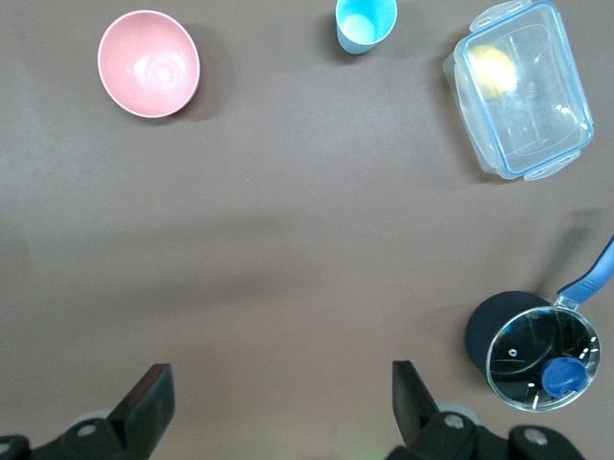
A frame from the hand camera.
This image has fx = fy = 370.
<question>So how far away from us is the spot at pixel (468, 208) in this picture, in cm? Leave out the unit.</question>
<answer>59.5</answer>
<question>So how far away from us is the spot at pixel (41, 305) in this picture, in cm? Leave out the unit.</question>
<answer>60.9</answer>
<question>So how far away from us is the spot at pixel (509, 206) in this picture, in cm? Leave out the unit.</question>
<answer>59.5</answer>
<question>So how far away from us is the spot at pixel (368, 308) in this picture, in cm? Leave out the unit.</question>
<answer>62.1</answer>
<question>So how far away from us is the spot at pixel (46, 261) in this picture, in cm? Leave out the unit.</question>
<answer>59.6</answer>
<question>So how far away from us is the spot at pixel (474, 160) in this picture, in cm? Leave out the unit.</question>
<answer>58.1</answer>
